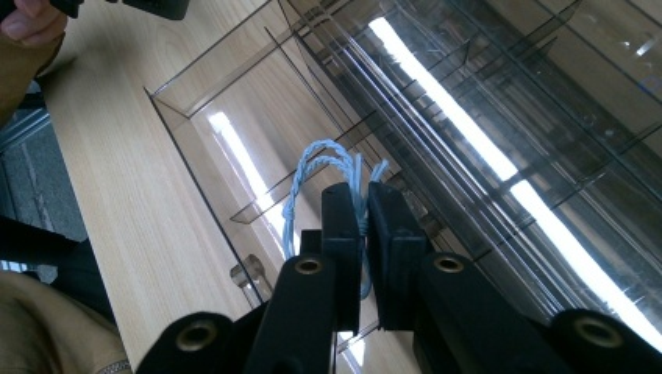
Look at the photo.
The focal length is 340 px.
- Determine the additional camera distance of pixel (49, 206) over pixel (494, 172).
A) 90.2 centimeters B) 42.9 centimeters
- A)
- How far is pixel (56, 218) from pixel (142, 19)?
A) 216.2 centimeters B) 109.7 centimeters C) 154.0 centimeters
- B)
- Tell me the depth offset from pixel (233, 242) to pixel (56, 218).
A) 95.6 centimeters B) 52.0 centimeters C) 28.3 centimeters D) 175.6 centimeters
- A)
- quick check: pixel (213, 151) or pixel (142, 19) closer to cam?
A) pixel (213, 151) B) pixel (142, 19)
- A)
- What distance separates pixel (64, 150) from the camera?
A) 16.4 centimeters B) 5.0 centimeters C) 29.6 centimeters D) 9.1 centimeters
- C)
